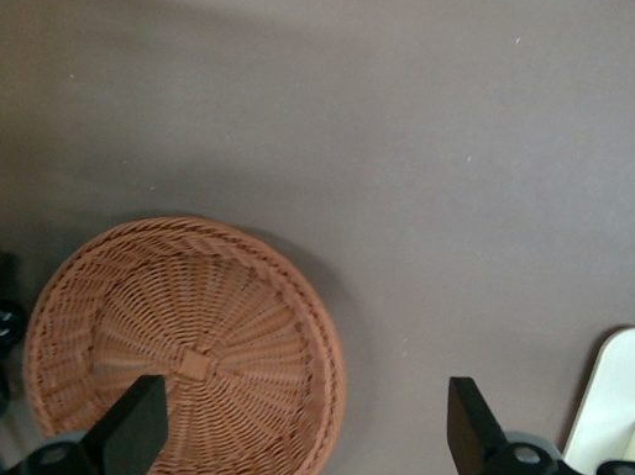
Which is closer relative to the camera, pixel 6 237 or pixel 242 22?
pixel 242 22

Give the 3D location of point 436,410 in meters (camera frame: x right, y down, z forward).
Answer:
(0.118, 0.170, 0.467)

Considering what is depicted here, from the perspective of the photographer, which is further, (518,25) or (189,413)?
(189,413)

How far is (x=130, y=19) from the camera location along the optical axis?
0.451 meters

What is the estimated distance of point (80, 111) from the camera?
18.40 inches

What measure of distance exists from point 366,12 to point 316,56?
5.8cm

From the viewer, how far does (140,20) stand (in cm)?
45.0

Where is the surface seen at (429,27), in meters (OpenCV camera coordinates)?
(0.100, -0.189, 0.420)

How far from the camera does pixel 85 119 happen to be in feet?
1.534

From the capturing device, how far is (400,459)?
0.479 meters

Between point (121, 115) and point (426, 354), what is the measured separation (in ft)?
1.219

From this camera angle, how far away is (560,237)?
0.431 metres

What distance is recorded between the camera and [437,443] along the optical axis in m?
0.472

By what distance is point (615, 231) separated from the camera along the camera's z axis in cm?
42.4

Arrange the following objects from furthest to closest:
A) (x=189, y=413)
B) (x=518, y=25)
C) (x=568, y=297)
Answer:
(x=189, y=413) > (x=568, y=297) > (x=518, y=25)

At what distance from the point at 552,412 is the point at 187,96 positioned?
464mm

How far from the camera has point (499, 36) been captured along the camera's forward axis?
414mm

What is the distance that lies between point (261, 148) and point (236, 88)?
0.197 ft

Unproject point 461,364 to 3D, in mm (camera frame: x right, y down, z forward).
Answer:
(140, 123, 458)

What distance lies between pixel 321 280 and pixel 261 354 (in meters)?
0.091

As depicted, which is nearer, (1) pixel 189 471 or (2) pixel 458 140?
(2) pixel 458 140

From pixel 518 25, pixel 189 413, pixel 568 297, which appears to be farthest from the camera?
pixel 189 413

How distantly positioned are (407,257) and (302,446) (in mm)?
201
